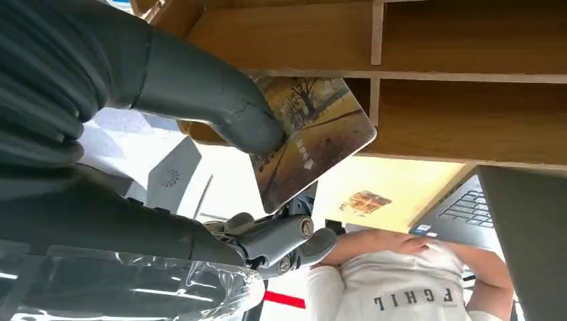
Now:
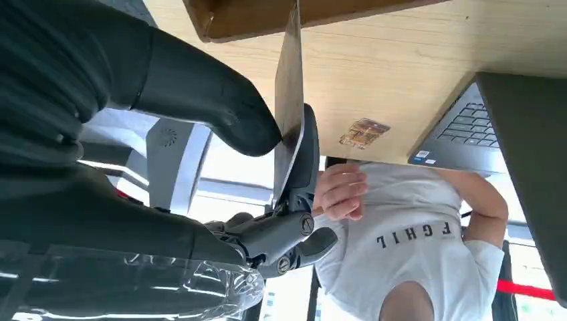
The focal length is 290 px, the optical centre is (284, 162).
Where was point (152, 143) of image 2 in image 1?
[154, 181]
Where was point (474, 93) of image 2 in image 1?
[475, 183]
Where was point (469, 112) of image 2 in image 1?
[470, 198]
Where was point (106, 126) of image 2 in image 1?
[109, 158]
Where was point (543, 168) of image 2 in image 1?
[549, 283]
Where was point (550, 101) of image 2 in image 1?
[552, 203]
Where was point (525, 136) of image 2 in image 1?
[528, 243]
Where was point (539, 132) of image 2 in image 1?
[543, 238]
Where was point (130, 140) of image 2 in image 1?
[133, 171]
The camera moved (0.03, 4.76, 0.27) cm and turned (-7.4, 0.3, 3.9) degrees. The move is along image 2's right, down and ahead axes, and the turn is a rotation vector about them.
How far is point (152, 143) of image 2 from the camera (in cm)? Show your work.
In image 1: (154, 181)
Lens distortion: small
With the camera's turn undone = (154, 181) rotated by (7.4, -0.3, -3.9) degrees = (153, 152)
Disparity in y = 152 − 143 = 9 px, too small to triangulate
Depth by eye ≈ 130.7 cm
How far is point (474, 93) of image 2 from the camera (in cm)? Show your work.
In image 1: (475, 183)
Lens distortion: small
With the camera's turn undone = (475, 183) rotated by (7.4, -0.3, -3.9) degrees = (473, 133)
Disparity in y = 133 − 93 = 40 px
Pixels from centre = 133 − 162 = -29 px
Depth = (focal length × move down − pixels from centre × move ahead) ÷ disparity = (290 × 4.76 − (-29) × 0.27) ÷ 40 = (1380.4 − (-7.83)) ÷ 40 = 1388.23 ÷ 40 = 34.7 cm
